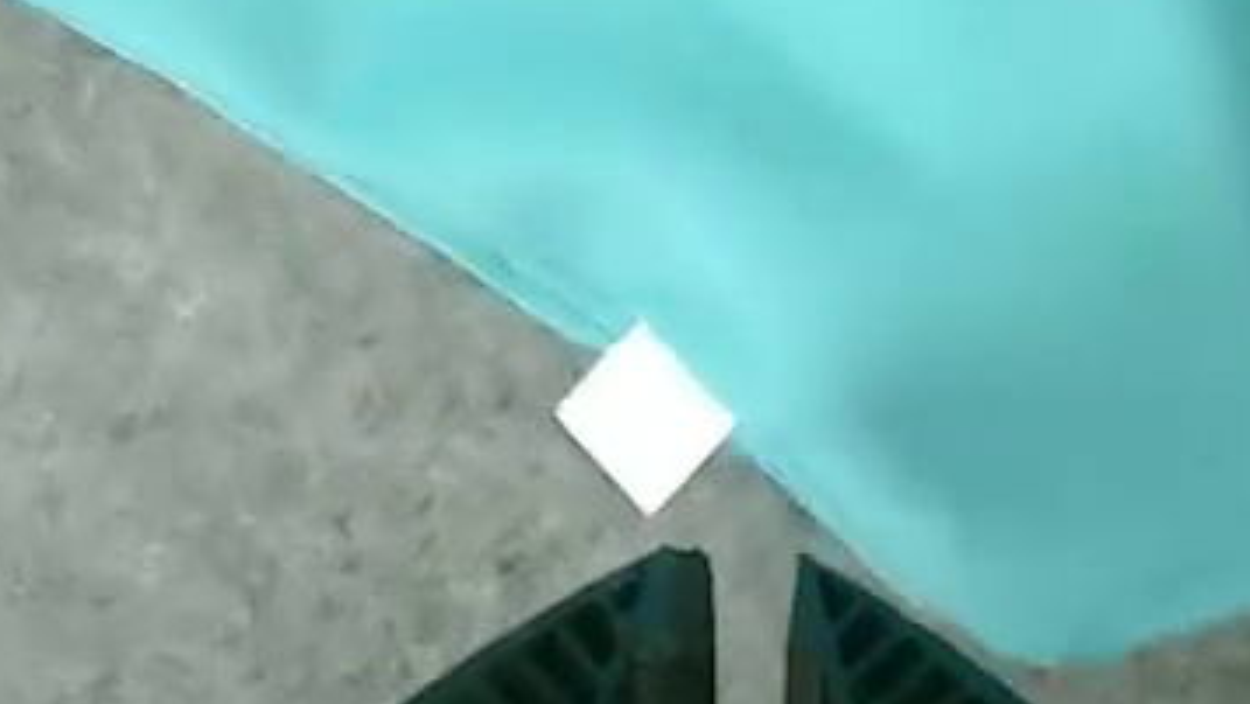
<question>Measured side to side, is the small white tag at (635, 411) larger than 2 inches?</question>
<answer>No</answer>
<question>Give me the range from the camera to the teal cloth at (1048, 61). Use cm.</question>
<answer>The teal cloth at (1048, 61) appears at a camera distance of 15.8 centimetres.</answer>
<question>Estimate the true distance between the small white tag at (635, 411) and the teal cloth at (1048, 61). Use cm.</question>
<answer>distance from the small white tag at (635, 411) to the teal cloth at (1048, 61) is roughly 6.1 centimetres</answer>
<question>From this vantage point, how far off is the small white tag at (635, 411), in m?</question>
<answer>The camera is separated from the small white tag at (635, 411) by 0.180 metres.</answer>
